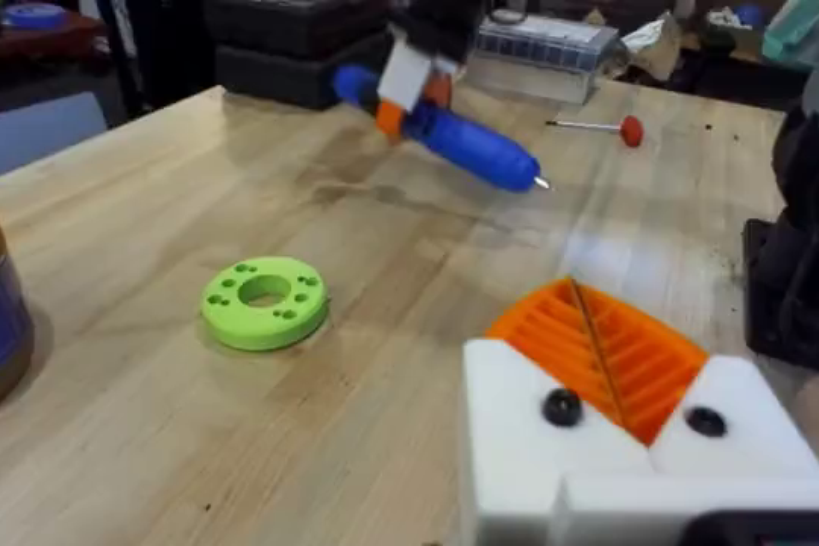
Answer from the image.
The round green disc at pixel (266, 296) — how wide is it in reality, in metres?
0.087 metres
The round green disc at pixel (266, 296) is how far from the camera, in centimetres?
42.5 centimetres
